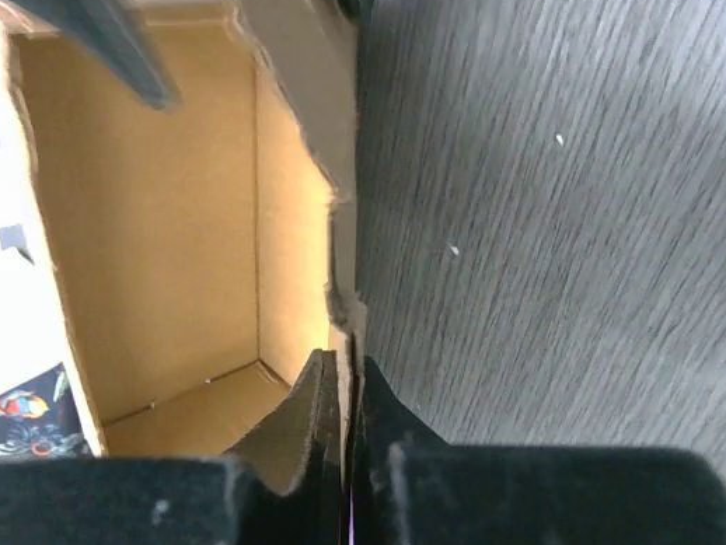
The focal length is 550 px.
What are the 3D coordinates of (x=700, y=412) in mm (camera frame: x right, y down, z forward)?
(87, 36, 140)

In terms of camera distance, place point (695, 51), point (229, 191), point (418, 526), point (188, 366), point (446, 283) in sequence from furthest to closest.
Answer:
point (188, 366) → point (229, 191) → point (446, 283) → point (695, 51) → point (418, 526)

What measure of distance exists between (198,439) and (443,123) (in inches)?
6.30

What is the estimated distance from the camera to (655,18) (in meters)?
0.121

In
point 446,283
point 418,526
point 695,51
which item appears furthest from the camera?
point 446,283

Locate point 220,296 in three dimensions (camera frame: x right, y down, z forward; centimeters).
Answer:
(-6.1, 1.0, 23.3)

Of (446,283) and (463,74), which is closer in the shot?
(463,74)

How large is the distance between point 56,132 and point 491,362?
0.500 feet

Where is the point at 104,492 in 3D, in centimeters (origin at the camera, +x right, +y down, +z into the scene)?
(-1.5, 1.3, 3.1)

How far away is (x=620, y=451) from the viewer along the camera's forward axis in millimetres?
34

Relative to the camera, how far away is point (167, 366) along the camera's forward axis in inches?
9.19

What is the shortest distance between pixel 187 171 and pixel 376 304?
8.5cm

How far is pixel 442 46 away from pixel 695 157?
74mm

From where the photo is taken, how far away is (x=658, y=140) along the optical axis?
128mm

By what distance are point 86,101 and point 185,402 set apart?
5.31 inches

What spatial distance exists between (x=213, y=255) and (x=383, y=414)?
0.474 ft

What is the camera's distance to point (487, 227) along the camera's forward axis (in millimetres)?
168

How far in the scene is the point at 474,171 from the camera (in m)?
0.164

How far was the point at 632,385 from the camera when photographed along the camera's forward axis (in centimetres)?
15.1

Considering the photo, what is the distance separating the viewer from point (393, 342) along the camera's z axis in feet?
0.700

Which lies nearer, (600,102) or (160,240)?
(600,102)

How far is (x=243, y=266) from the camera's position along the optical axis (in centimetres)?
23.4
